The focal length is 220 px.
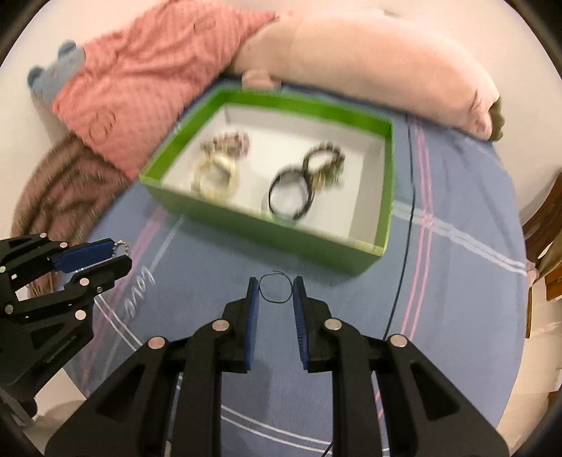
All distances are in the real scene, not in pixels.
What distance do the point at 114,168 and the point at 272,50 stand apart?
39.9 centimetres

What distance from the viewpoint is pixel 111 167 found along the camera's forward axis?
0.28 m

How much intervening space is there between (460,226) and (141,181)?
0.45 meters

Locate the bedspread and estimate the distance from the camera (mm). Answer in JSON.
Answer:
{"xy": [439, 281], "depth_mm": 216}

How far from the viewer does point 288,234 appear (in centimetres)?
19.6

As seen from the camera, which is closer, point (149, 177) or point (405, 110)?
point (149, 177)

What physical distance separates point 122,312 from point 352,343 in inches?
11.20

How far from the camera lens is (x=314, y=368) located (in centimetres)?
6.4

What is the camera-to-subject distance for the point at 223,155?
26.3cm

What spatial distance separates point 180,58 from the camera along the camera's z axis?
31.2cm

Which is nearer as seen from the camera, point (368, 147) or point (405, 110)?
point (368, 147)

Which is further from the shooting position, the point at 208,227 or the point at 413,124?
the point at 413,124

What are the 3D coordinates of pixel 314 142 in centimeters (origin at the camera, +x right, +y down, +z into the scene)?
(5.9, -13.8, 32.2)

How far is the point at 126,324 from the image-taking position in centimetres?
20.9

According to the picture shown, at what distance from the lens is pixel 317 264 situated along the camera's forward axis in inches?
9.39

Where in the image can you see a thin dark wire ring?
(276, 301)

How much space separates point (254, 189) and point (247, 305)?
0.21 m

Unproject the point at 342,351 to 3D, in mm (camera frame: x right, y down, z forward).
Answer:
(21, 40, 61)

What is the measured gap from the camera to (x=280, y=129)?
0.33 meters
